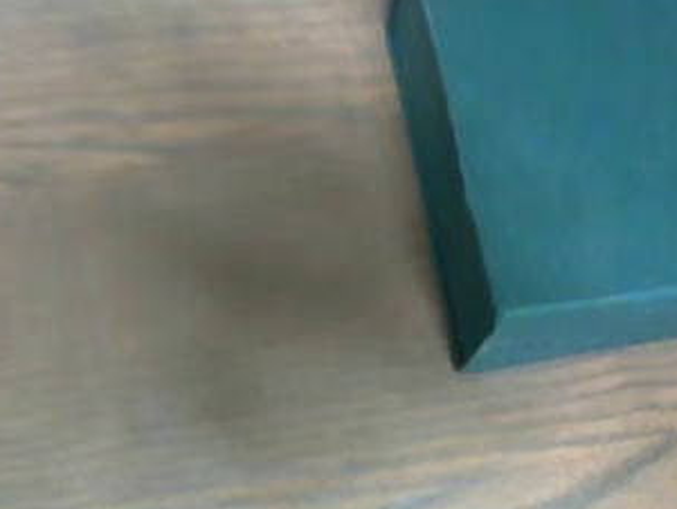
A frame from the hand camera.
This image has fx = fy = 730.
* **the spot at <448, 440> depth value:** 0.315 m.
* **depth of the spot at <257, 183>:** 0.355 m.
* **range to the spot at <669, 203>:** 0.264 m.
